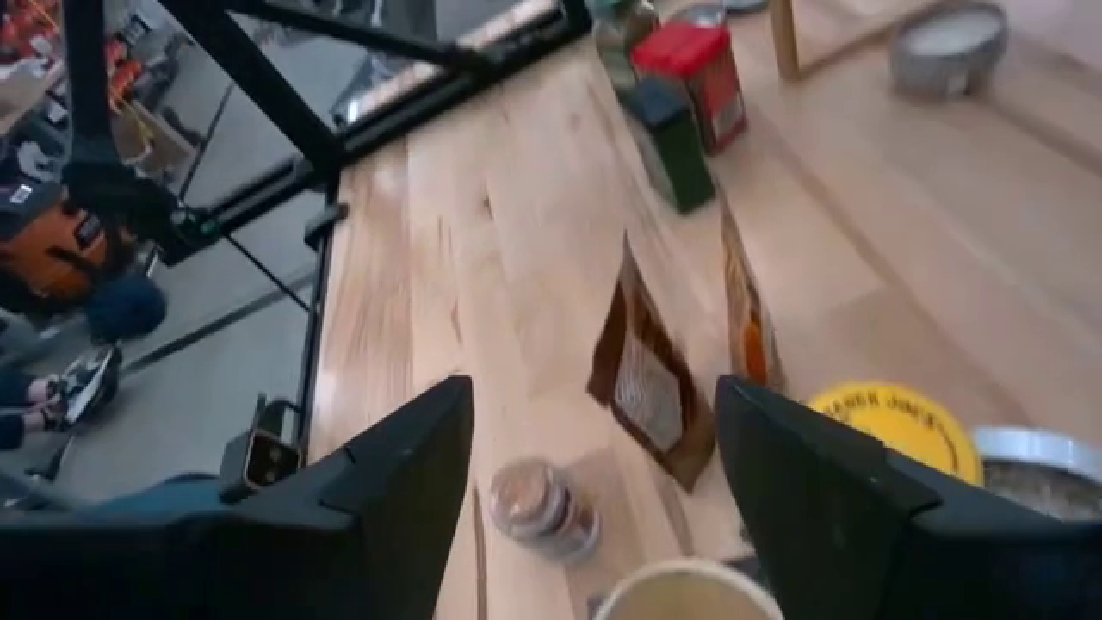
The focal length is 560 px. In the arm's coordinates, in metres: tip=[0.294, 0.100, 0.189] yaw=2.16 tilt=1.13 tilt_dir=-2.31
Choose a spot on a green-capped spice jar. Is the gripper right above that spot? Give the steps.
Green-capped spice jar: at (660, 111)
Spot straight below the gripper: (777, 618)
Offset right in the picture ~ 0.013 m, ignoring height (the point only appears left of the landing spot because of the viewpoint)
Offset up in the picture ~ 0.268 m
Picture right, in the arm's axes = (cos(yaw), sin(yaw)) = (cos(2.16), sin(2.16)) = (-0.556, 0.831)
Picture up, in the arm's axes = (-sin(yaw), cos(yaw)) = (-0.831, -0.556)
Move = offset right * picture right + offset up * picture up = 0.013 * (-0.556, 0.831) + 0.268 * (-0.831, -0.556) = (-0.230, -0.138) m
Target = tip + move = (0.294, 0.100) + (-0.230, -0.138) = (0.064, -0.038) m
Length of the move = sqrt((-0.230)**2 + (-0.138)**2) = 0.268 m
Lined up (within 0.02 m)? 0.268 >= 0.02, so no
